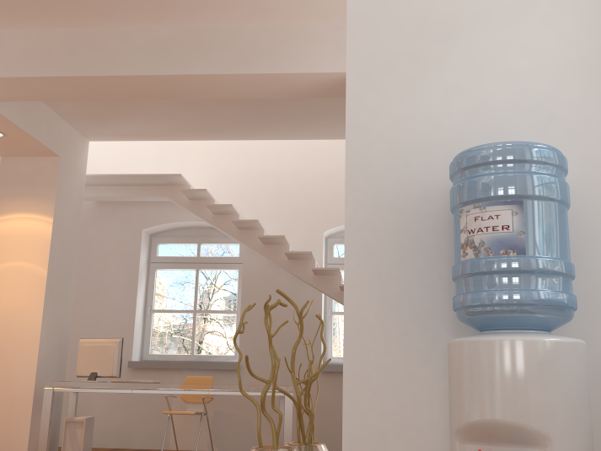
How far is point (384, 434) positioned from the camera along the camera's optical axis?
2540 millimetres

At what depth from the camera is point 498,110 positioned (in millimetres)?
2737

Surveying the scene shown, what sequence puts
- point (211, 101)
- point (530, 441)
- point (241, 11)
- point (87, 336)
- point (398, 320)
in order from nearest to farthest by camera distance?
1. point (530, 441)
2. point (398, 320)
3. point (241, 11)
4. point (211, 101)
5. point (87, 336)

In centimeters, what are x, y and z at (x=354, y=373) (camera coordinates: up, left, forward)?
(-51, -19, 259)

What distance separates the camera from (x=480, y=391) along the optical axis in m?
2.14

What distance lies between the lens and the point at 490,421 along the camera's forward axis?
2.11 metres

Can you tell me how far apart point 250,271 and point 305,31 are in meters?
4.26

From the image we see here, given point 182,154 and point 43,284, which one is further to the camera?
point 182,154

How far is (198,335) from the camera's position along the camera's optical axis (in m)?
11.3

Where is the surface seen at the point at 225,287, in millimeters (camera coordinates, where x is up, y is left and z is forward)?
(-938, 1132, 11382)

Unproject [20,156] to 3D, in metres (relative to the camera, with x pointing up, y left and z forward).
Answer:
(0.72, 2.89, 7.77)

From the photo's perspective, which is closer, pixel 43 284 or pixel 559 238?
pixel 559 238

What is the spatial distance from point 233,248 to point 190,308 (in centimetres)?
111

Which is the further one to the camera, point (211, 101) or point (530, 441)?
point (211, 101)

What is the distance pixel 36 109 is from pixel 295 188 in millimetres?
3381

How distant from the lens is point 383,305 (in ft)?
8.63

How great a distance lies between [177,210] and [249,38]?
4.27m

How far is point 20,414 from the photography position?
7.22m

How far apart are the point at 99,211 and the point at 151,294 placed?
1.25 m

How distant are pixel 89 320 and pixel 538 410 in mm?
7969

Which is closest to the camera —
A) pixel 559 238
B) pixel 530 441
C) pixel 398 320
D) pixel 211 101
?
pixel 530 441

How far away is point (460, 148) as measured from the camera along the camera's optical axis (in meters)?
2.72

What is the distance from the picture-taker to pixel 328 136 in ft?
26.6
